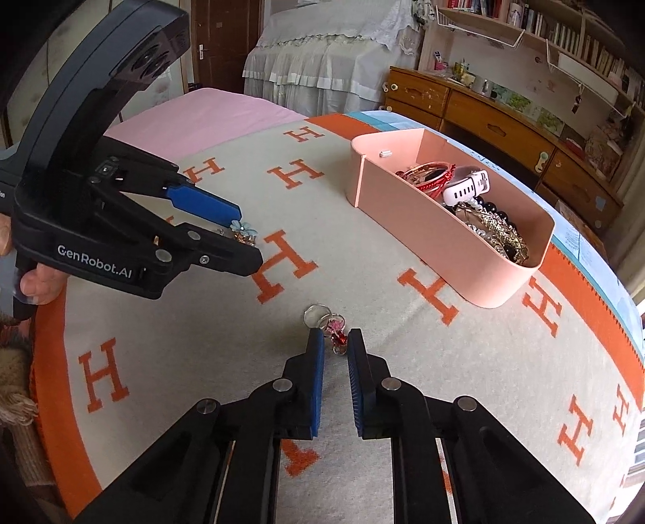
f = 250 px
### What depth would a depth sensor at the camera report for the point at 393,272 (inches)? Just the number.
6.4

### distance camera the point at 277,250
(Unit: inches) Just the number.
6.6

### depth from camera for the point at 198,171
(Unit: inches) Just the number.
9.2

### in the picture how much farther away the point at 470,247 is than the point at 373,423
(Unit: inches) Just the number.
2.7

